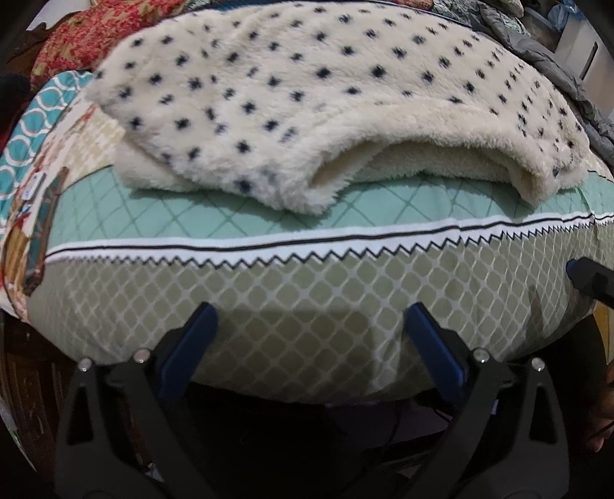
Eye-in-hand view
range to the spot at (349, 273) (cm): 14.1
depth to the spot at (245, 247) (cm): 14.6
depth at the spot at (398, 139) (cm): 11.9
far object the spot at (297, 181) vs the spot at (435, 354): spot at (297, 181)
